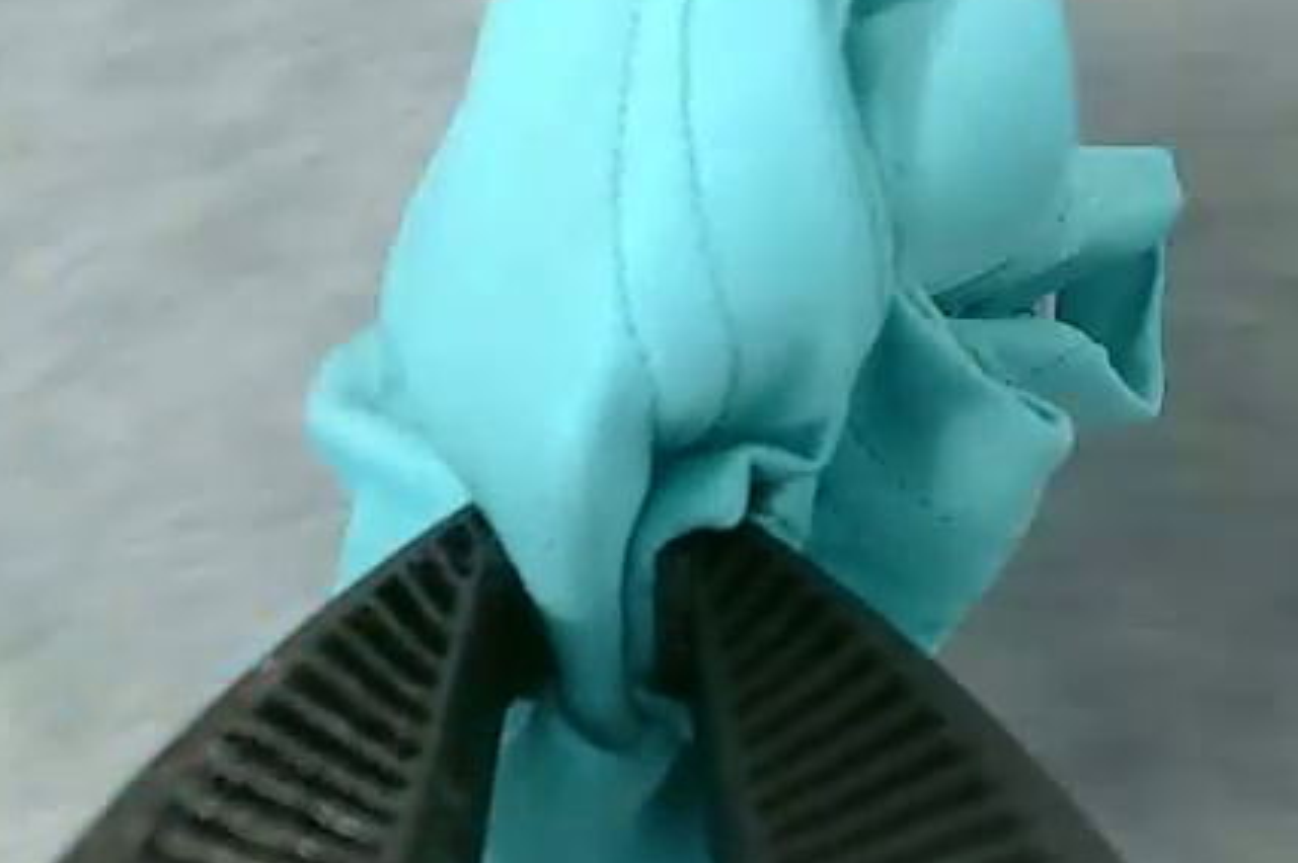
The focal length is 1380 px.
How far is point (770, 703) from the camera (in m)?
0.101
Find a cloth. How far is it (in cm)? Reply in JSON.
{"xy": [767, 244], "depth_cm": 11.3}
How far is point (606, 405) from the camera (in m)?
0.115
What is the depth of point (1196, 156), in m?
0.251
